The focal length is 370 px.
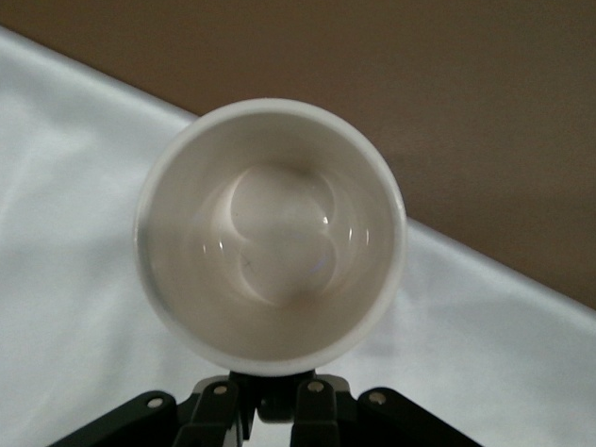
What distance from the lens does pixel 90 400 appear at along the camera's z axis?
8.54 inches

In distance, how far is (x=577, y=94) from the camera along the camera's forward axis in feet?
0.740

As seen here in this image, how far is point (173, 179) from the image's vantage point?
15.6 cm

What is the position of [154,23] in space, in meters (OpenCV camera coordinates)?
(-0.085, -0.119, 0.215)

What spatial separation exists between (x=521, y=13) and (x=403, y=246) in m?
0.164

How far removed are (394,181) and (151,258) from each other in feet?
0.433

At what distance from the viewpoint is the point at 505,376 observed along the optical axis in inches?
8.82

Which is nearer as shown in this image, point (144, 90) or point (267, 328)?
point (267, 328)

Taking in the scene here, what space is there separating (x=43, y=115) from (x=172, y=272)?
134 millimetres

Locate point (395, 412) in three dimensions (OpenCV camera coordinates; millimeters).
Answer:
(28, 53, 102)

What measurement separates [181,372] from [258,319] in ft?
0.238

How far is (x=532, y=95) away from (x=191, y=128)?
20.8 centimetres

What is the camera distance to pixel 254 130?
166 mm

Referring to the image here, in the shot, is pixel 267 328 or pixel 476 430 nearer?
pixel 267 328

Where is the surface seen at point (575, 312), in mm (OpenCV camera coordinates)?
(176, 56, 227)

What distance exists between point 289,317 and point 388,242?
0.223ft

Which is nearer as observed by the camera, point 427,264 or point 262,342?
point 262,342

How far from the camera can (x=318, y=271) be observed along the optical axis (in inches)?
8.25

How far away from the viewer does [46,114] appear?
211 millimetres

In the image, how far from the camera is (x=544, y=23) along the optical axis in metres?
0.224

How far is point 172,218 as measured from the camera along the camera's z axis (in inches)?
6.43
